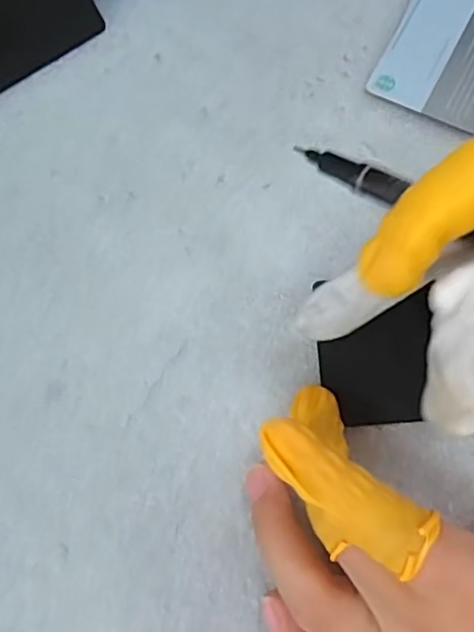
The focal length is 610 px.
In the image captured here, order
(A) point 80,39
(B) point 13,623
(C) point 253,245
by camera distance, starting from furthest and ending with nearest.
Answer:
(A) point 80,39
(C) point 253,245
(B) point 13,623

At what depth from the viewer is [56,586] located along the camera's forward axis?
203 mm

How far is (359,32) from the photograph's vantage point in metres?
0.26

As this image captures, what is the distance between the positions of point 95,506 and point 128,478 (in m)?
0.01

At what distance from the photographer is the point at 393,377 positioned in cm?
22.0

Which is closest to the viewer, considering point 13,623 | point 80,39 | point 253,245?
point 13,623

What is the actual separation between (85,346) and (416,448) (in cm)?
12.4

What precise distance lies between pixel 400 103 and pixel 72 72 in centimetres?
14.2

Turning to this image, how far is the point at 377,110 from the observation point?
0.25 metres

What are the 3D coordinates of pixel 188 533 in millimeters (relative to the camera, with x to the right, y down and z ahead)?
(-15, 71, 208)

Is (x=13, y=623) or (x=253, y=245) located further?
(x=253, y=245)

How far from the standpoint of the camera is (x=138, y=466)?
214 millimetres

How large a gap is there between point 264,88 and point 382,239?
0.407 feet

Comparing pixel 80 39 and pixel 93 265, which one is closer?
pixel 93 265

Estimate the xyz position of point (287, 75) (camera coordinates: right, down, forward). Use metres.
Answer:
(0.022, -0.102, 0.254)

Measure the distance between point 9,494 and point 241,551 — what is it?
81 millimetres

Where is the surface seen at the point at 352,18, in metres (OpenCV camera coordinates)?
(0.052, -0.133, 0.265)

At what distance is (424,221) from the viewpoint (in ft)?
0.50

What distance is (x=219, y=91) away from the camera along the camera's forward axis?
0.841ft

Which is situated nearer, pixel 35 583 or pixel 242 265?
pixel 35 583

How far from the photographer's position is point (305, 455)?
0.558ft

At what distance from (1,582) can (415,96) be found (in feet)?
0.77

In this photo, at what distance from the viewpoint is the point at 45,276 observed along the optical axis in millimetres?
237
